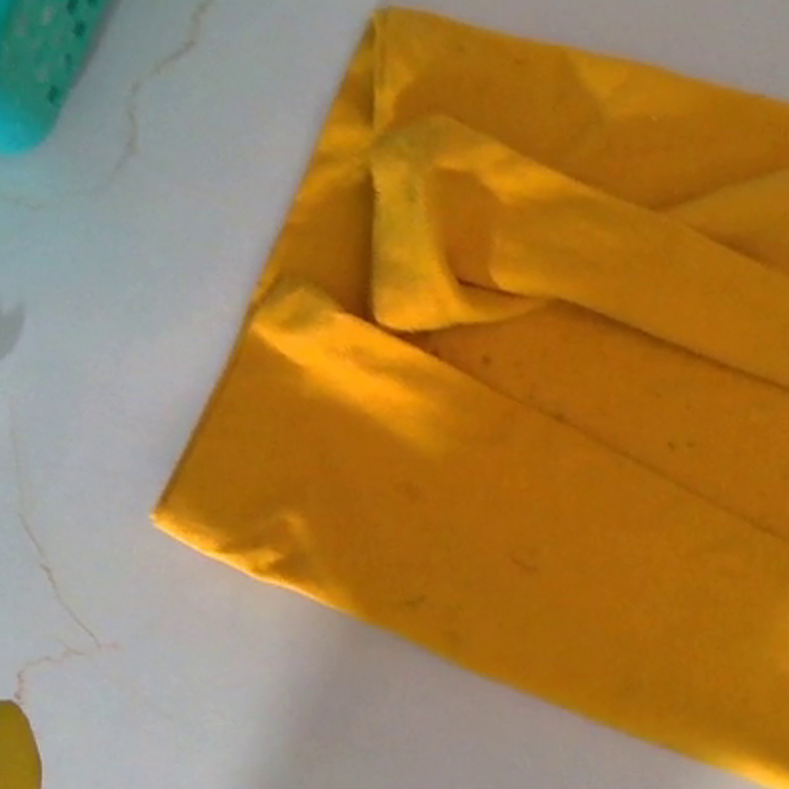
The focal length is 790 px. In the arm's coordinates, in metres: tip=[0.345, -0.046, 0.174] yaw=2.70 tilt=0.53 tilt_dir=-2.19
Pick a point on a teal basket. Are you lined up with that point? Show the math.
Teal basket: pixel (24, 54)
Going straight down, the gripper lands at: (375, 597)
Gap right in the image ≈ -0.089 m
Gap up in the image ≈ 0.142 m
Image right, in the arm's axes = (cos(yaw), sin(yaw)) = (cos(2.70), sin(2.70)) = (-0.904, 0.427)
Image up, in the arm's axes = (-sin(yaw), cos(yaw)) = (-0.427, -0.904)
Move = gap right · image right + gap up · image up = -0.089 · (-0.904, 0.427) + 0.142 · (-0.427, -0.904) = (0.020, -0.166) m
Goal = tip + move = (0.345, -0.046) + (0.020, -0.166) = (0.365, -0.212) m
Length of the move = √(0.020² + (-0.166)²) = 0.167 m
Lined up (within 0.02 m)? 0.167 ≥ 0.02, so no
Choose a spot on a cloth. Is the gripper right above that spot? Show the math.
Cloth: pixel (638, 388)
Going straight down, the gripper lands at: (375, 597)
Gap right in the image ≈ 0.087 m
Gap up in the image ≈ 0.066 m
Image right, in the arm's axes = (cos(yaw), sin(yaw)) = (cos(2.70), sin(2.70)) = (-0.904, 0.427)
Image up, in the arm's axes = (-sin(yaw), cos(yaw)) = (-0.427, -0.904)
Move = gap right · image right + gap up · image up = 0.087 · (-0.904, 0.427) + 0.066 · (-0.427, -0.904) = (-0.107, -0.023) m
Goal = tip + move = (0.345, -0.046) + (-0.107, -0.023) = (0.238, -0.069) m
Length of the move = √((-0.107)² + (-0.023)²) = 0.109 m
Lined up (within 0.02 m)? 0.109 ≥ 0.02, so no
